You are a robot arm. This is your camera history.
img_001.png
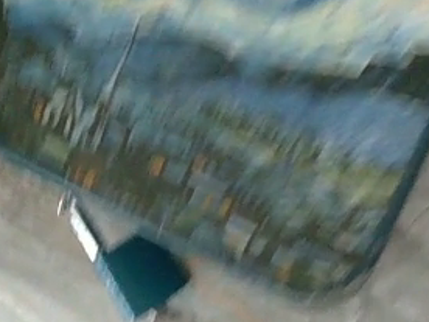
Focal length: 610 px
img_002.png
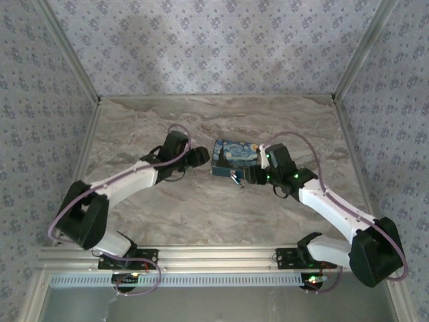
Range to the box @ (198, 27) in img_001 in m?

0.147 meters

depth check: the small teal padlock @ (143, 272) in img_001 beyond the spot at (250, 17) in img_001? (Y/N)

Y

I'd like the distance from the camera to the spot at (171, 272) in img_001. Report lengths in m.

0.204 meters

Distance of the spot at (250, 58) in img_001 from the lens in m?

0.142 meters

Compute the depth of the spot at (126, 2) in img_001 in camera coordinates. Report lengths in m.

0.154 meters

